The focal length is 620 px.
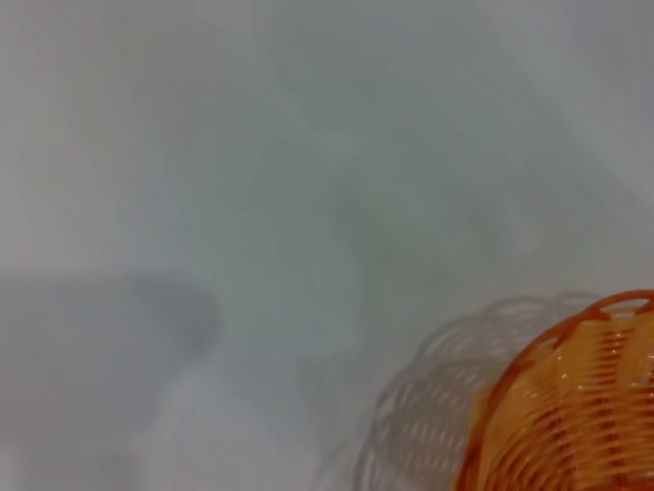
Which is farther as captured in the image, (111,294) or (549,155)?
(549,155)

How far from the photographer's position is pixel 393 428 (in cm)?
22.1

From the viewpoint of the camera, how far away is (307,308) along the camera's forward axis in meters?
0.224

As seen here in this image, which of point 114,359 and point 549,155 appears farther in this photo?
point 549,155

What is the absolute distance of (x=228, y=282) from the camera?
0.718 ft

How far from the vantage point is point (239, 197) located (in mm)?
229

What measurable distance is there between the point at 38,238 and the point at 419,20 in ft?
0.594

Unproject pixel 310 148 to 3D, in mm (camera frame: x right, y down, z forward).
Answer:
(-4, -39, 243)

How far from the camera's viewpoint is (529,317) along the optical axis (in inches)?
9.82

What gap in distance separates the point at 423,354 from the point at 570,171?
112 mm

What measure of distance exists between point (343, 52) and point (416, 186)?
64 millimetres

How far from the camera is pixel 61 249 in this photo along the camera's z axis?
20.7 centimetres

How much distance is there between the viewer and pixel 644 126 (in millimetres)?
297

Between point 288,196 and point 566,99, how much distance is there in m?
0.144

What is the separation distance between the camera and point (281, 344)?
218 mm

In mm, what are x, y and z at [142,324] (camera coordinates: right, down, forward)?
(-59, 25, 207)

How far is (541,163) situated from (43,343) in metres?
0.210

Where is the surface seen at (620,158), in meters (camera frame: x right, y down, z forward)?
(0.137, -0.041, 0.287)

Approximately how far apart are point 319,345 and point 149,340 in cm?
5.8

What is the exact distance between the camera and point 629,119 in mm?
296
